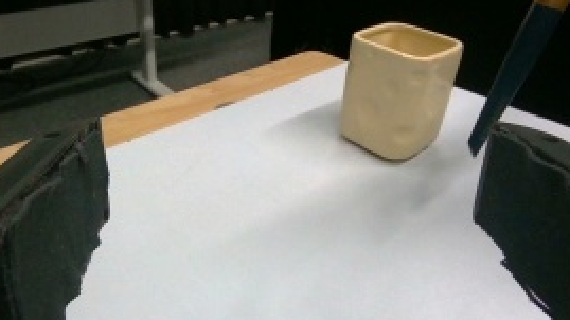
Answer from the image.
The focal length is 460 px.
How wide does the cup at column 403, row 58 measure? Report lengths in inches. Approximately 3.9 in.
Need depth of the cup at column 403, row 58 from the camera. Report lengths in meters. Estimated at 0.394 m.
